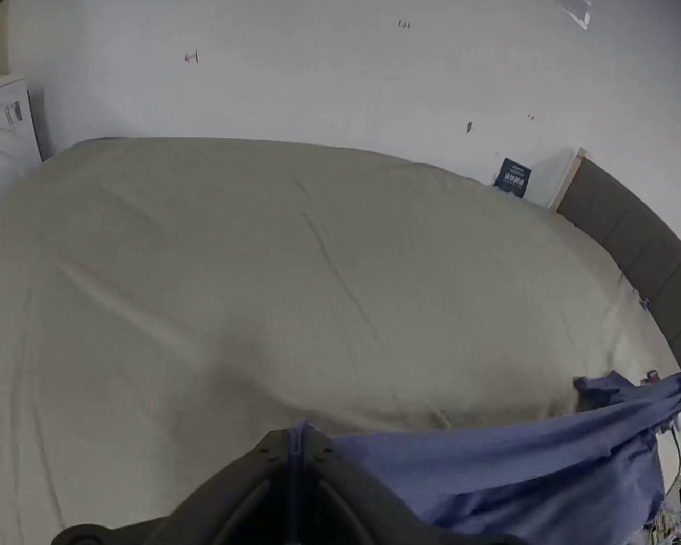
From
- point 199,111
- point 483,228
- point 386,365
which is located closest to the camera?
point 386,365

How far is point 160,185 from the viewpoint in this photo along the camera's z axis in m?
0.50

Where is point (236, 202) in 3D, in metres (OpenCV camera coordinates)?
(-0.181, -0.129, 0.488)

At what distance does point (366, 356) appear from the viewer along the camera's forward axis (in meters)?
0.30

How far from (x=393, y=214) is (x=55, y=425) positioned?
616 mm

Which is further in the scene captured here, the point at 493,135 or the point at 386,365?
the point at 493,135

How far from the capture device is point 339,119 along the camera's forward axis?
0.93 meters

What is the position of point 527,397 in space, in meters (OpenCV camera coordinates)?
(0.252, 0.152, 0.313)

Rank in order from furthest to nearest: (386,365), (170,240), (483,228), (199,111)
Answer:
(199,111)
(483,228)
(170,240)
(386,365)

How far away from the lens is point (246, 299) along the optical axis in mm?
323

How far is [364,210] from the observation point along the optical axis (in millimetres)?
564

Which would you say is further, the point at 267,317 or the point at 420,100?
the point at 420,100

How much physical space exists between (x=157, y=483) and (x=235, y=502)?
0.617 feet

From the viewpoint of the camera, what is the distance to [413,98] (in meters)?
0.90

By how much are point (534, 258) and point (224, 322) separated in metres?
0.69

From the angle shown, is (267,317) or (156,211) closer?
(267,317)

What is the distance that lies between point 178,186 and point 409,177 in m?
0.60

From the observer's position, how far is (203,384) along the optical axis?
0.765 feet

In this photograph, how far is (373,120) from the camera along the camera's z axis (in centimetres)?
94.1

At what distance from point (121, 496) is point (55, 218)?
20.25 inches

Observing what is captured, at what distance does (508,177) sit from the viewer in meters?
1.13

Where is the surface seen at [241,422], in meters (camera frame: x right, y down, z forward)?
(-0.083, 0.129, 0.218)

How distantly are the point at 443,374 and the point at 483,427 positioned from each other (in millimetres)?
77
